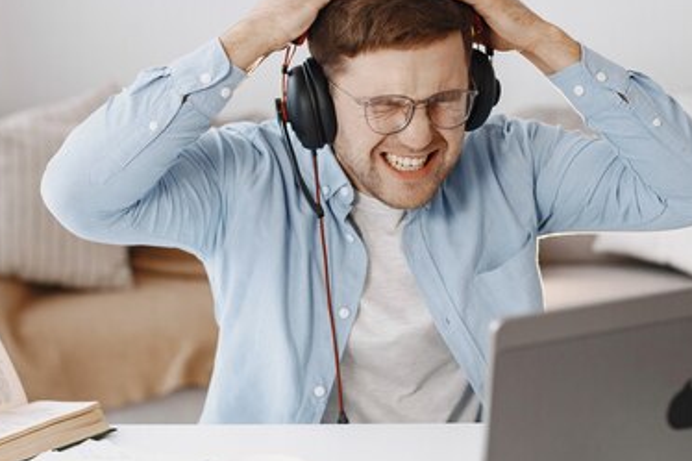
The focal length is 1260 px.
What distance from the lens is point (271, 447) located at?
139 cm

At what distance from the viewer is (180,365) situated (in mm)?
2984

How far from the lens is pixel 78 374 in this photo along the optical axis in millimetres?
2975

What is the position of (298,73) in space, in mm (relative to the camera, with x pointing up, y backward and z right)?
(195, -1568, -58)

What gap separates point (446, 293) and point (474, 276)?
5 centimetres

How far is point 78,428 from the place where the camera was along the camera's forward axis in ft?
4.66

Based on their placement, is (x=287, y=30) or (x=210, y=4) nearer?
(x=287, y=30)

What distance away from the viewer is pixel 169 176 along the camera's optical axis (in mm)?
1623

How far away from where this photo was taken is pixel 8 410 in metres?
1.44

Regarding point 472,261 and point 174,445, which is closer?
point 174,445

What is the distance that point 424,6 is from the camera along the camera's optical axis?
1.53 m

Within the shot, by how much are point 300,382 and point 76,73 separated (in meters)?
2.42

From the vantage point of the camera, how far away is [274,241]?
1.64 meters

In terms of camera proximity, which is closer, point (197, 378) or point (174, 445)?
point (174, 445)

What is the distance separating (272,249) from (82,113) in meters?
1.89

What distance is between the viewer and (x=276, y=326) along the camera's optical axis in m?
1.62

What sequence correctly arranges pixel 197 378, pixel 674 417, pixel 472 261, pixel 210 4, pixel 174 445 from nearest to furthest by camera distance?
pixel 674 417 < pixel 174 445 < pixel 472 261 < pixel 197 378 < pixel 210 4

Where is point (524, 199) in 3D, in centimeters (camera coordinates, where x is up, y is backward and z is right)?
(4, -173, 25)

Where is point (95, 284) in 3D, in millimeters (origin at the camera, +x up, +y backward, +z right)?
(-136, -3200, -636)

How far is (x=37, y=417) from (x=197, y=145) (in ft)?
1.44

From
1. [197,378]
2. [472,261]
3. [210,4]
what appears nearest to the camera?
[472,261]

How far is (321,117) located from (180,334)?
1.54 m

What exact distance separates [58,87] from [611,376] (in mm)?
3165
